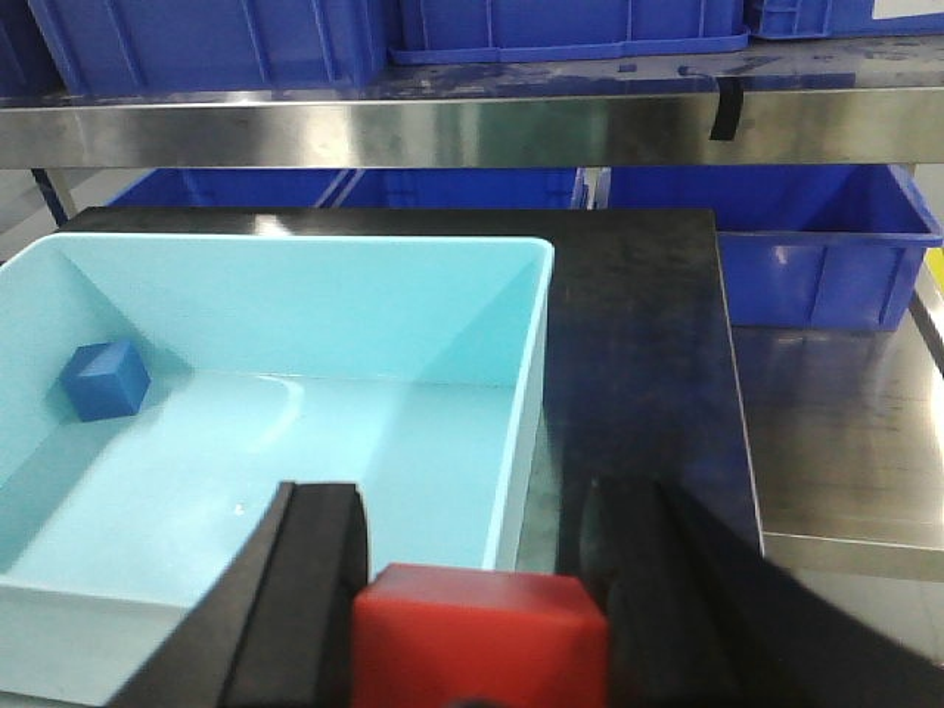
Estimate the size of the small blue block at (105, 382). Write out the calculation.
Real size ≈ 4.6 cm
Edges: (99, 343), (111, 416)
Size in pixels = √((111 − 99)² + (416 − 343)²) = 74 px
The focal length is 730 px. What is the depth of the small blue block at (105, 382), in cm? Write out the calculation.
Distance from the camera = focal length × real size / size in pixels = 730 × 4.6 / 74 = 45.4 cm
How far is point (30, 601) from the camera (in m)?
0.253
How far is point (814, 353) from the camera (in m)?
1.095
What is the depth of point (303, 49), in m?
0.664
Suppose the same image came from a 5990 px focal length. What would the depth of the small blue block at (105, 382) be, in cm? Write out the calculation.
Distance from the camera = focal length × real size / size in pixels = 5990 × 4.6 / 74 = 372.4 cm
